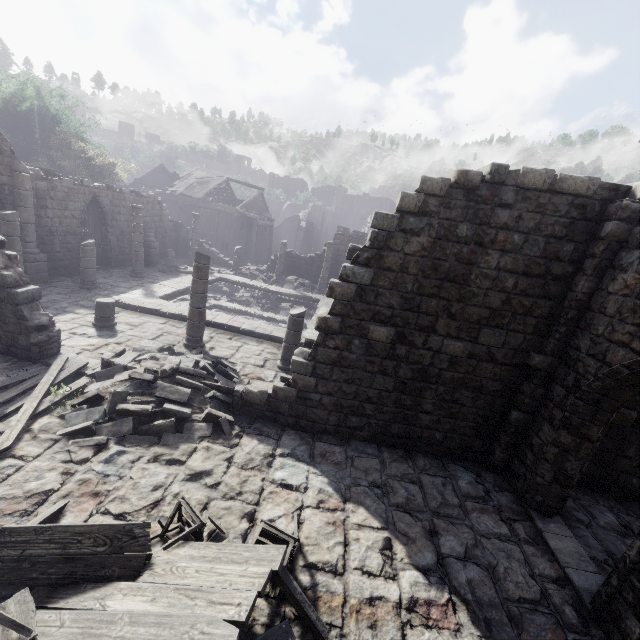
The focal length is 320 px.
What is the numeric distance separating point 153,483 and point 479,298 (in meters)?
7.55

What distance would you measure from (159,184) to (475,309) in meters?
44.6

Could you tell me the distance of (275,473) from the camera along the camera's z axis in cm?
677

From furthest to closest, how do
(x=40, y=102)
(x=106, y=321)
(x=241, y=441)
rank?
(x=40, y=102) → (x=106, y=321) → (x=241, y=441)

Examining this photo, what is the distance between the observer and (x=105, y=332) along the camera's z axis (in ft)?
36.6

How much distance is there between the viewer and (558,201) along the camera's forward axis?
6.34 meters

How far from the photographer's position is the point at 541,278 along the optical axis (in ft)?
22.2

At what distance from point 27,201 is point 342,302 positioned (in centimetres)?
1465

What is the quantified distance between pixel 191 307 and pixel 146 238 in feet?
46.3

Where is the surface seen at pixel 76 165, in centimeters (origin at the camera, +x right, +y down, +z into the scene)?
(-1781, -1130, 2341)

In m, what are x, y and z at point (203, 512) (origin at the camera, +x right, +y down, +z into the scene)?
(-1.94, 3.20, 5.32)

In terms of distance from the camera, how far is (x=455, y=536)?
20.0 feet

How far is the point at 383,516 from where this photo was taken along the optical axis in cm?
625

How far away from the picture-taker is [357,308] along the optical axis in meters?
7.41

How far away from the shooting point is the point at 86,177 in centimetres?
2509

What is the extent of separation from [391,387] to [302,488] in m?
3.08

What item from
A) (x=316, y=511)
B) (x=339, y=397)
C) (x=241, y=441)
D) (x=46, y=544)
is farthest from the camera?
(x=339, y=397)

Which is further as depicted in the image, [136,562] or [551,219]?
[551,219]

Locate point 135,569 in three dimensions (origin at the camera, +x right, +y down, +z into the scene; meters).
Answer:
(-2.51, 3.39, 4.35)

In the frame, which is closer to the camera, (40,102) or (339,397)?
(339,397)

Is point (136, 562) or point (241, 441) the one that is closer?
point (136, 562)

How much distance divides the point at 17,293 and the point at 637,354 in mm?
13199

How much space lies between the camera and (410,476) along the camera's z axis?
24.3ft
